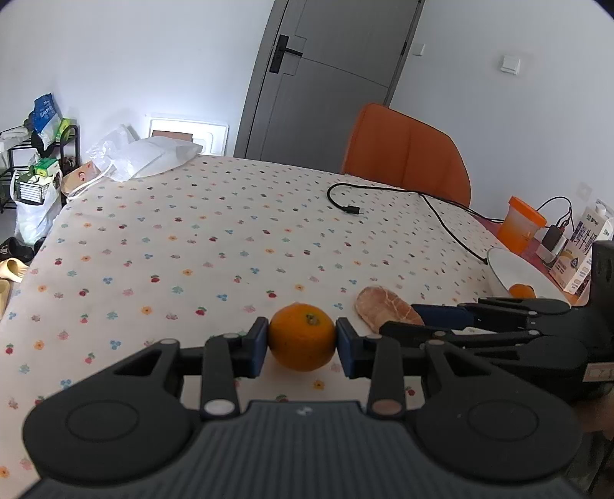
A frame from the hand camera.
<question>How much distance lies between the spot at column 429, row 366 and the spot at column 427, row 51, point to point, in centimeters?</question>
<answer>184.7 centimeters</answer>
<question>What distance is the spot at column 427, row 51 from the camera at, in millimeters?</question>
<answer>1255 millimeters</answer>
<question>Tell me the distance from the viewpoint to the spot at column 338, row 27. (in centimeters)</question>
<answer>125.8 centimeters</answer>
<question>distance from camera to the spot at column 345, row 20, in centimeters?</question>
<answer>123.3 centimeters</answer>
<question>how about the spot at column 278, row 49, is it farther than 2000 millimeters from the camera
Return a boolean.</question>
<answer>False</answer>
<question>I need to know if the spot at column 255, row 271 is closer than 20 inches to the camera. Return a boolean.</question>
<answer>True</answer>
